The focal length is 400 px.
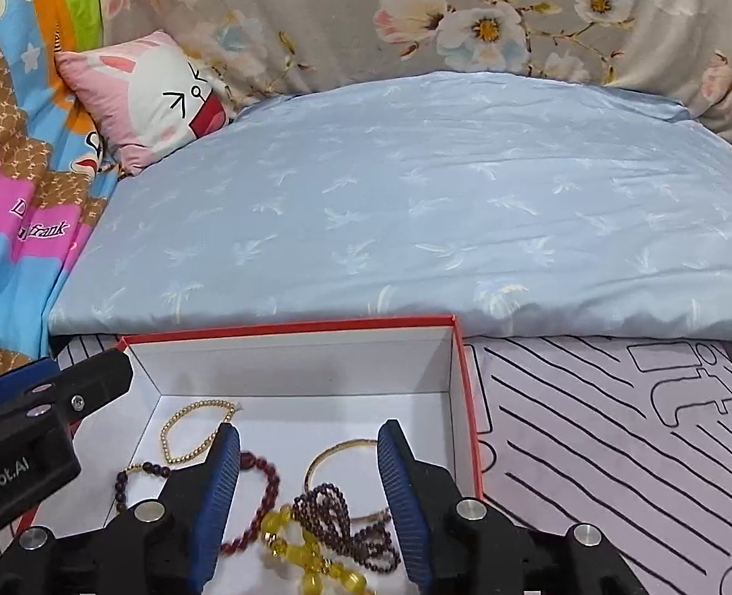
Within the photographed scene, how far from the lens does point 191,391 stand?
0.275m

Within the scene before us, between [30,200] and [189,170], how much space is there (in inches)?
11.01

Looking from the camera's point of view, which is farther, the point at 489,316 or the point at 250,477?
the point at 489,316

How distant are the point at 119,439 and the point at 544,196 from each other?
0.453 metres

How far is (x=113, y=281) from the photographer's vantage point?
0.369 meters

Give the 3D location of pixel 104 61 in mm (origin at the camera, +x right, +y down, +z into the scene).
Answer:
(-519, -522, 610)

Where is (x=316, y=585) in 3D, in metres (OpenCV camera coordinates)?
(-0.020, 0.142, 0.161)

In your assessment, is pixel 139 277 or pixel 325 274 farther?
pixel 139 277

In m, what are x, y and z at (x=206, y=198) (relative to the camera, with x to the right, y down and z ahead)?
(-0.211, -0.138, 0.503)

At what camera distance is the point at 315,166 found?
532 millimetres

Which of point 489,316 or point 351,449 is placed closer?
point 351,449

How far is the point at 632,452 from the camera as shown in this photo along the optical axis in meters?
0.198

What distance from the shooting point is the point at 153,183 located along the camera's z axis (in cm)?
61.5

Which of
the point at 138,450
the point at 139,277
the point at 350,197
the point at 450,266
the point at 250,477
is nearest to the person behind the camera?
the point at 250,477

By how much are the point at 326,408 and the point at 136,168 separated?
0.716m

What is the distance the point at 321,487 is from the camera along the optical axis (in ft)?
0.643

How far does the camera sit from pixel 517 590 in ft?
0.171

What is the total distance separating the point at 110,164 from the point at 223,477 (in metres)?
0.839

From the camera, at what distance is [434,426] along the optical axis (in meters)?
0.239

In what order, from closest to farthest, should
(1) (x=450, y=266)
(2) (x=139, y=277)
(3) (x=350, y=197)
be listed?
(1) (x=450, y=266)
(2) (x=139, y=277)
(3) (x=350, y=197)

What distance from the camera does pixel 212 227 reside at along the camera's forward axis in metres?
0.425

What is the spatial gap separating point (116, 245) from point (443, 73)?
82.1 centimetres

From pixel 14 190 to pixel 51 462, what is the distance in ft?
2.015
